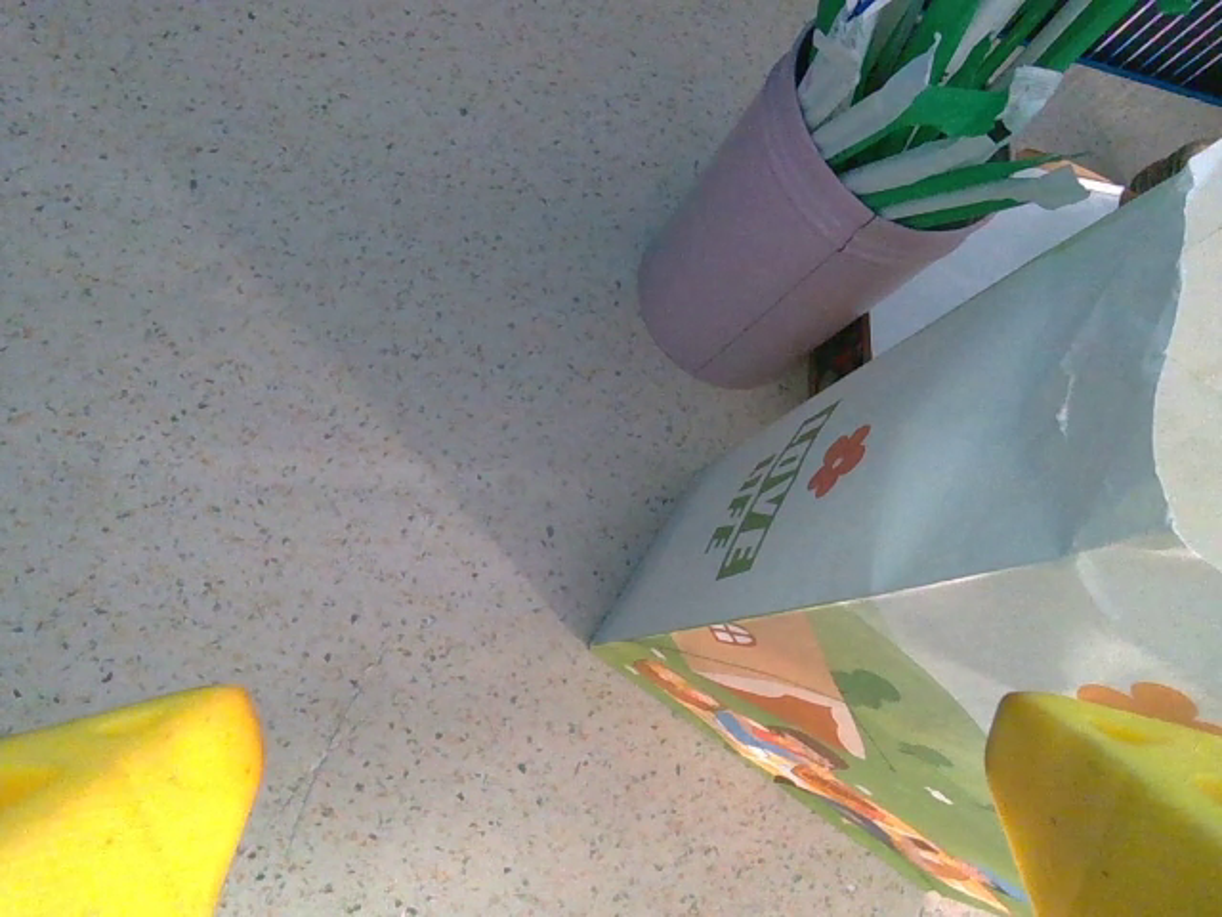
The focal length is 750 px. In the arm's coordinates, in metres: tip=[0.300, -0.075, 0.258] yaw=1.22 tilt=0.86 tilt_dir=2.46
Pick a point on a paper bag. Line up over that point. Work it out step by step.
Paper bag: pixel (982, 520)
Where the gripper would land: (422, 712)
Gap right in the picture ≈ 0.079 m
Gap up in the picture ≈ 0.037 m
Picture right, in the arm's axes = (cos(yaw), sin(yaw)) = (cos(1.22), sin(1.22)) = (0.344, 0.939)
Picture up, in the arm's axes = (-sin(yaw), cos(yaw)) = (-0.939, 0.344)
Move = gap right × picture right + gap up × picture up = 0.079 × (0.344, 0.939) + 0.037 × (-0.939, 0.344) = (-0.008, 0.087) m
New position = tip + move = (0.300, -0.075) + (-0.008, 0.087) = (0.292, 0.012) m
Distance to move = √((-0.008)² + 0.087²) = 0.087 m
Lined up already (within 0.02 m)? 0.087 ≥ 0.02, so no
